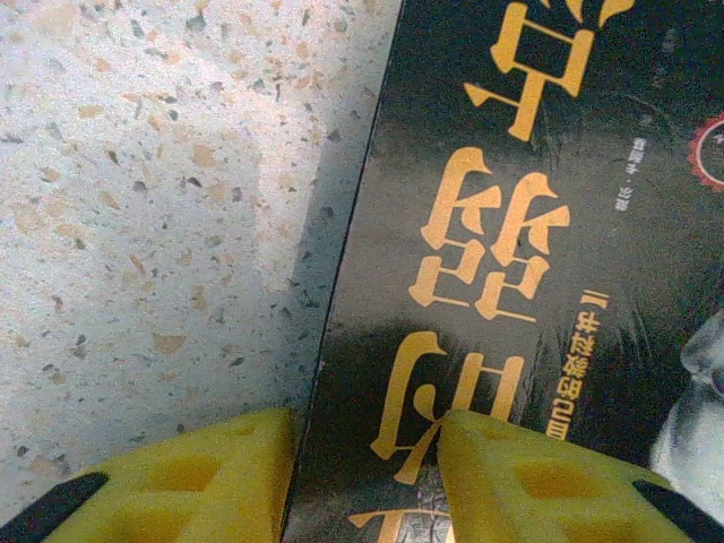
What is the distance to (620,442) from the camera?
0.322 feet

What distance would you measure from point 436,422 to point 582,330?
0.120ft

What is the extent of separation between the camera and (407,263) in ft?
0.263

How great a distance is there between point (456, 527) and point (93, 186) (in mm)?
90

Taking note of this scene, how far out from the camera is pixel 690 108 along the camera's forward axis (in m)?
0.090

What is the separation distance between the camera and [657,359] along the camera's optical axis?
9.8 cm

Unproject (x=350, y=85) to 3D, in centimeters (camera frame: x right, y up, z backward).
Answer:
(-0.2, 3.6, -8.6)

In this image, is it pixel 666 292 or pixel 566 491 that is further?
pixel 666 292

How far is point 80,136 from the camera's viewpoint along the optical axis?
0.071 metres

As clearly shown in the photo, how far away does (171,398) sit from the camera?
84 millimetres

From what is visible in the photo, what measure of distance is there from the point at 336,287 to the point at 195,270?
0.088 ft

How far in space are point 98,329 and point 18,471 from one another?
0.092 feet

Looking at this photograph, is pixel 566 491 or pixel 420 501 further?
pixel 420 501

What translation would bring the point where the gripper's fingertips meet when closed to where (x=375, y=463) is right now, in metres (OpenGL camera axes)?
(0.001, -0.003, 0.007)

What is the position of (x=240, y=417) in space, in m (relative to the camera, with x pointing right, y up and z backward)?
(-0.023, -0.028, -0.083)

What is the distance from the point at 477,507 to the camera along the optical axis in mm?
69

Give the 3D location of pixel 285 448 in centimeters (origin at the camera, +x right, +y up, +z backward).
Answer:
(-1.5, -3.5, -8.7)

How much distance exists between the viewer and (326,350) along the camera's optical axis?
0.079 m

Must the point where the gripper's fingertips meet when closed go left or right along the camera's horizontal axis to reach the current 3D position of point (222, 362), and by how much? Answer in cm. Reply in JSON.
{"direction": "left", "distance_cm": 2.9}

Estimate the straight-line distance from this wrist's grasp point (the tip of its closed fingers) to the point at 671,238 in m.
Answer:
0.078

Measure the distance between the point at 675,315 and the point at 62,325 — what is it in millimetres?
124

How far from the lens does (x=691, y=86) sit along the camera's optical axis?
89 millimetres

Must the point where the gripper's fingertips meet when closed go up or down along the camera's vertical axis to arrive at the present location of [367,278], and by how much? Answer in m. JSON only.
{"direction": "up", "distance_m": 0.033}
